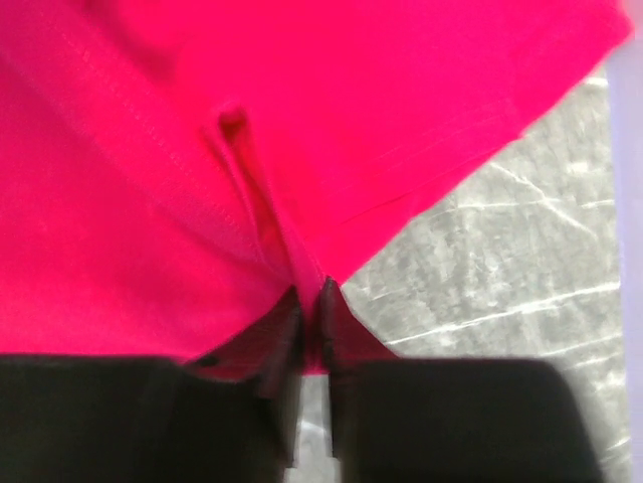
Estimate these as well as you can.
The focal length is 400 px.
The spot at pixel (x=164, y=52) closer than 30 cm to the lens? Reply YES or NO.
YES
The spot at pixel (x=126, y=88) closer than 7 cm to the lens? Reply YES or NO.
NO
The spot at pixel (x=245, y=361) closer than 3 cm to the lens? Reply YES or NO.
NO
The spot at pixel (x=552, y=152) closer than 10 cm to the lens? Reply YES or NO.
NO
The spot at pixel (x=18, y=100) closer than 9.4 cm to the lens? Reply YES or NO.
NO
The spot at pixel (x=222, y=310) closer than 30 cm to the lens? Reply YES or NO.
YES
